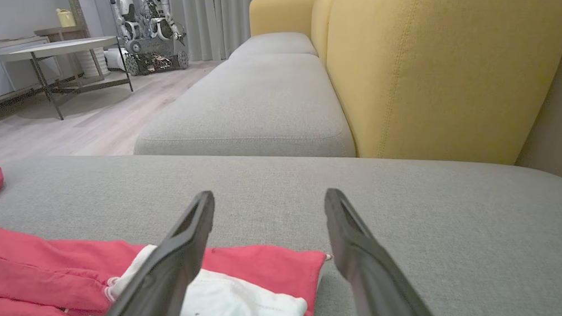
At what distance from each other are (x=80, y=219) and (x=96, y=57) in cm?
334.2

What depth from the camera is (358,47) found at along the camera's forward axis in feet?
2.40

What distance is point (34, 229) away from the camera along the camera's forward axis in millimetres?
310

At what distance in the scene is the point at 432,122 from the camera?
1.780ft

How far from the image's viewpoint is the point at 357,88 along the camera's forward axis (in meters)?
0.71

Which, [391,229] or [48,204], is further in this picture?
[48,204]

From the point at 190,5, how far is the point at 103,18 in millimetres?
1210

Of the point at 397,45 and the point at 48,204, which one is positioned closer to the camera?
the point at 48,204

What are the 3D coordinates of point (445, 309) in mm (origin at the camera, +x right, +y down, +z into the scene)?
(135, 124, 221)

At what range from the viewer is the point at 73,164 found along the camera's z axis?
0.48m

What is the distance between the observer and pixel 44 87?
6.086 feet

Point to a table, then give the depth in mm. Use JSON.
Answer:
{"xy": [64, 52], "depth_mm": 1766}

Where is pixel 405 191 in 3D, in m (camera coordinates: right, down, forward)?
(0.163, 0.045, 0.369)

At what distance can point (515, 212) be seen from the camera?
0.33 m

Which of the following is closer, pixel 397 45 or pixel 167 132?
pixel 397 45

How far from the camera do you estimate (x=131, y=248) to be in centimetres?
26.3

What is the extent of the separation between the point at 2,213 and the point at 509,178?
72.9cm

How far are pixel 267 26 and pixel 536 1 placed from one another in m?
2.61
